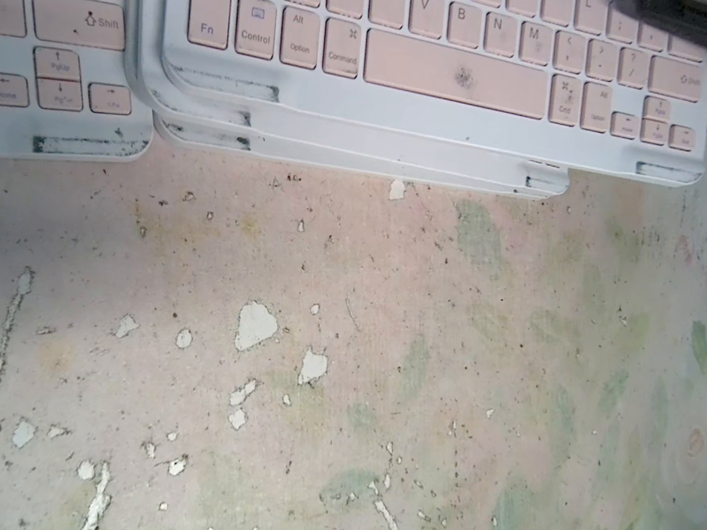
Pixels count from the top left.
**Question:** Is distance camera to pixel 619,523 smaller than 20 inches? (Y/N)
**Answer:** Y

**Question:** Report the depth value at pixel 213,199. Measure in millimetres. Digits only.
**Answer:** 188

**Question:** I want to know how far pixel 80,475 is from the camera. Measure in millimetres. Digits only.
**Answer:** 160

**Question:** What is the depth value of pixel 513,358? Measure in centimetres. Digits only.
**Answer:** 30.1

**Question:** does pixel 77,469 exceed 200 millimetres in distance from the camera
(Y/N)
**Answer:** N

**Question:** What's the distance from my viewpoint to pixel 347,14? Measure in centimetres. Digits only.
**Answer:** 18.3

